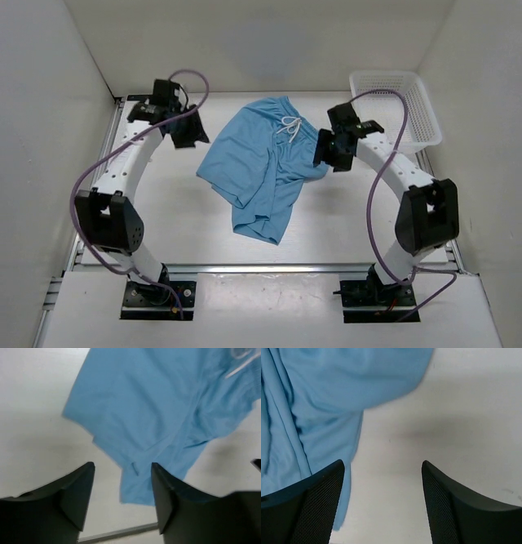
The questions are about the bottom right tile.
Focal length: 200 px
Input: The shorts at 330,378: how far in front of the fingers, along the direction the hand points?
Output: About 121 mm
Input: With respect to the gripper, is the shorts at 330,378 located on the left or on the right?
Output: Left
